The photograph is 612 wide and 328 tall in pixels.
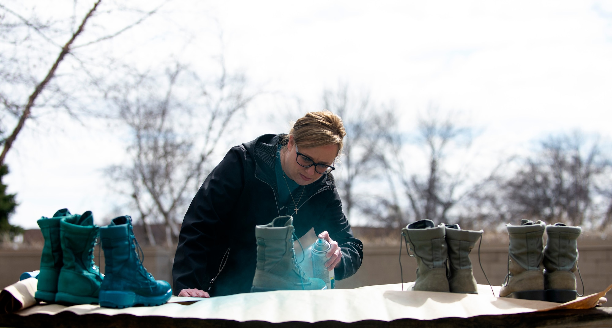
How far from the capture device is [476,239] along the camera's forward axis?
1.79 metres

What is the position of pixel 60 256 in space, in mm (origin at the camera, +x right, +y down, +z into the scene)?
(-966, 362, 1649)

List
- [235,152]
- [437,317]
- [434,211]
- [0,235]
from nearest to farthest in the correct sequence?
[437,317], [235,152], [0,235], [434,211]

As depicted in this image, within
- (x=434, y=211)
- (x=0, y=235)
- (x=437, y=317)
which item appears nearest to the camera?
(x=437, y=317)

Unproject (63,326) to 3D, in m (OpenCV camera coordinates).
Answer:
(-0.89, 0.59, 1.53)

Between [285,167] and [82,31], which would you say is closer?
[285,167]

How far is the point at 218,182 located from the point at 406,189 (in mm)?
17943

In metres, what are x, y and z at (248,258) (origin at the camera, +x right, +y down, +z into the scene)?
(-0.32, 0.52, 2.32)

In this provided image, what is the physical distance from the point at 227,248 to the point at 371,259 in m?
7.76

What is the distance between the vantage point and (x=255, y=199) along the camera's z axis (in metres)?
2.31

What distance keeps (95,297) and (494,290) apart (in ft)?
6.04

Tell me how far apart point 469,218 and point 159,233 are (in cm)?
1290

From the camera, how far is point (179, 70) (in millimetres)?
9805

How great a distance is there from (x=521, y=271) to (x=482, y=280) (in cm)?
777

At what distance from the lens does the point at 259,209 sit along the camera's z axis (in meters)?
2.31

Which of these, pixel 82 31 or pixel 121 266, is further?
pixel 82 31

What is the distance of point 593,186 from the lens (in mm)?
22766

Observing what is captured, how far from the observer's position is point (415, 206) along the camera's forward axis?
63.5ft

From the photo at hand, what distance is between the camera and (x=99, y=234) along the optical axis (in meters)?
1.66

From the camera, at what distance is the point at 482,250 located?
8.81 metres

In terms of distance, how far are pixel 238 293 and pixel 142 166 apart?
944 centimetres

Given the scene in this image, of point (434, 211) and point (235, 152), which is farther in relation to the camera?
point (434, 211)

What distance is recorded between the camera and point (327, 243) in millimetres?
2072
